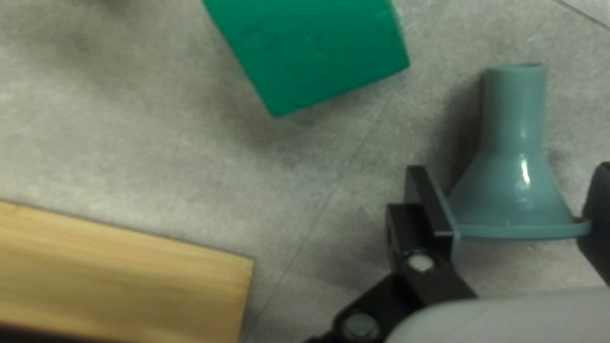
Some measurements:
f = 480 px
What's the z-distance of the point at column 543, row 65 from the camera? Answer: It's about 13.4 centimeters away.
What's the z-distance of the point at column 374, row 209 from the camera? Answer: It's about 18.2 centimeters away.
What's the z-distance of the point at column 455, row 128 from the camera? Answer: It's about 15.8 centimeters away.
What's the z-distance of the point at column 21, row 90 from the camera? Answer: It's about 16.5 centimeters away.
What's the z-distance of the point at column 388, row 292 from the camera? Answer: It's about 11.3 centimeters away.
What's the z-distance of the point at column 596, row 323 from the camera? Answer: It's about 7.2 centimeters away.
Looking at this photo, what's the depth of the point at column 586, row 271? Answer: It's roughly 19.5 centimeters from the lens.
